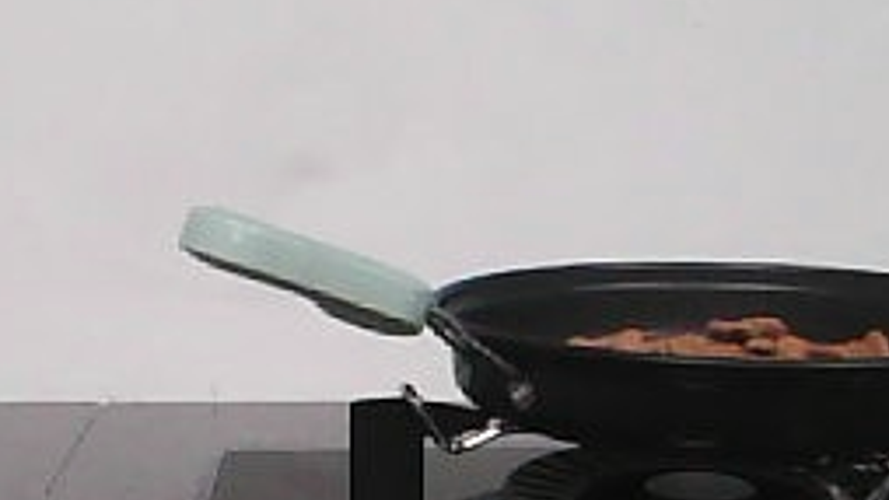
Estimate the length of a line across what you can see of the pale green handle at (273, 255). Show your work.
Actual span ≈ 6.3 cm
Opposite edges: (184, 220), (428, 317)
Span in the image = sqrt((428 - 184)^2 + (317 - 220)^2) = 263 px
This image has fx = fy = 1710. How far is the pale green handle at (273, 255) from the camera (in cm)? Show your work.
Depth = focal length * actual span / span in the image = 1710 * 6.3 / 263 = 41.0 cm
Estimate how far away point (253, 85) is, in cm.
72.0
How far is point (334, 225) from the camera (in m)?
0.737
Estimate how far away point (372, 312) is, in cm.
40.6
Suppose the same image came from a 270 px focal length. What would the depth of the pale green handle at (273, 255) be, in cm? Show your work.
Depth = focal length * actual span / span in the image = 270 * 6.3 / 263 = 6.5 cm
